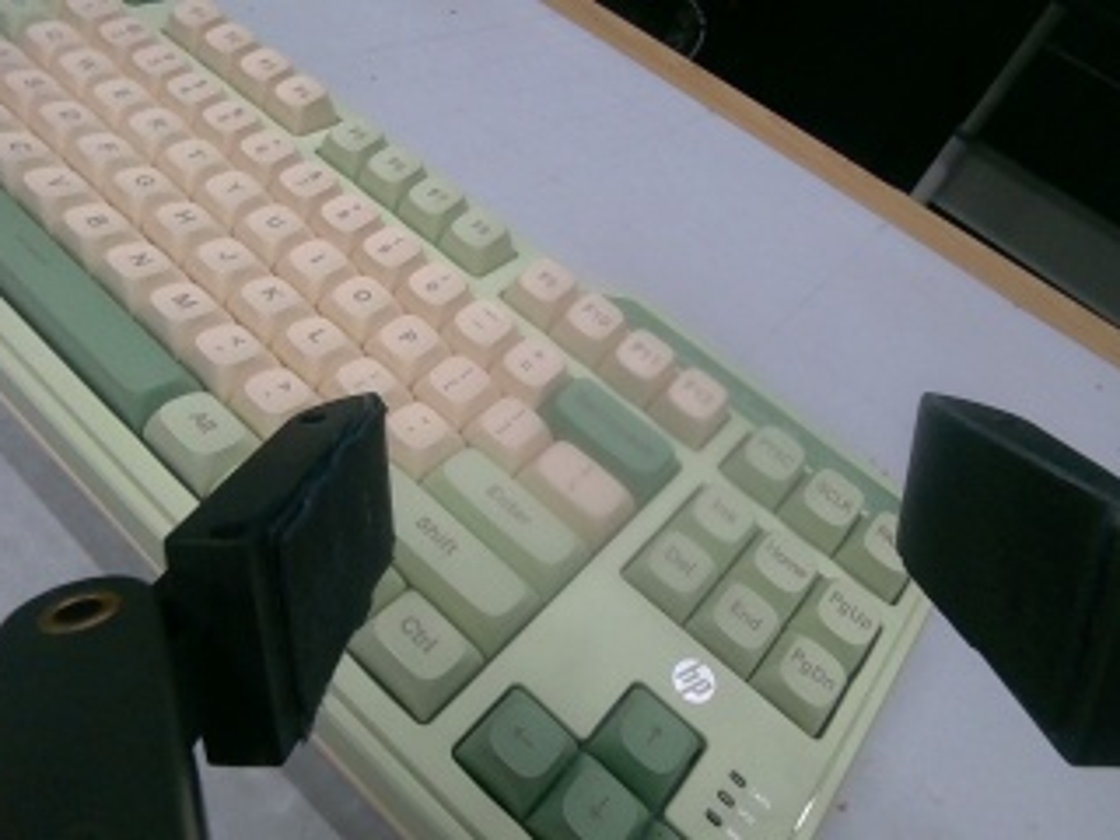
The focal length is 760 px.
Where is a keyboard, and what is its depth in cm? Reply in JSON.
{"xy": [187, 253], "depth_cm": 20.7}
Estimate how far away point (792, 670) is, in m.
0.172
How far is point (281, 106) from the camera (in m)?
0.254
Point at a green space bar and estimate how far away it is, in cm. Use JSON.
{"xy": [12, 253], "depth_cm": 18.8}
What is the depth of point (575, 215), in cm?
32.7
